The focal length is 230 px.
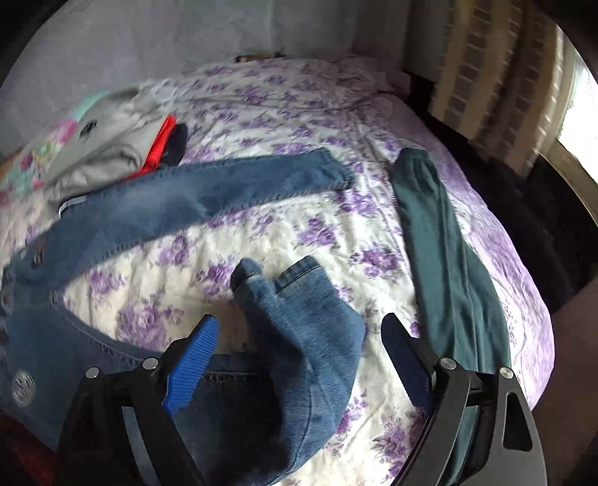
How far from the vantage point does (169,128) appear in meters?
0.310

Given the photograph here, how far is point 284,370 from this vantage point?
0.129 meters

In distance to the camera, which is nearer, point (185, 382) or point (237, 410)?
point (185, 382)

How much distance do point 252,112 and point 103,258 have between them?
44.7cm

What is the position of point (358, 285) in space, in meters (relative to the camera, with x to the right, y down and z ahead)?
(0.055, 0.030, 0.214)

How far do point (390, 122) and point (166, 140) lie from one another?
1.642ft

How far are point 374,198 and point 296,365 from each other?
24.5 centimetres

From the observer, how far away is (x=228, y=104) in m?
0.481

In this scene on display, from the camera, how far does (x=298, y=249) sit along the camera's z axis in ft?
0.778

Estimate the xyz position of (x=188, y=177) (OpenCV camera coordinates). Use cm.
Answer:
(-15.9, -10.9, 28.8)

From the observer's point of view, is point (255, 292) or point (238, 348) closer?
point (255, 292)

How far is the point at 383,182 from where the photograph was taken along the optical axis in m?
0.324

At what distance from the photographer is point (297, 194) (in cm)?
28.4

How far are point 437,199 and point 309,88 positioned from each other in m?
0.469

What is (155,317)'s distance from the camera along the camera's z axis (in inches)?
7.17

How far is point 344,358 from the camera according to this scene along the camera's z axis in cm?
14.3

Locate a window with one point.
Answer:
(579,112)

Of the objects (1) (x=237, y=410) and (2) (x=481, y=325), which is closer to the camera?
(1) (x=237, y=410)
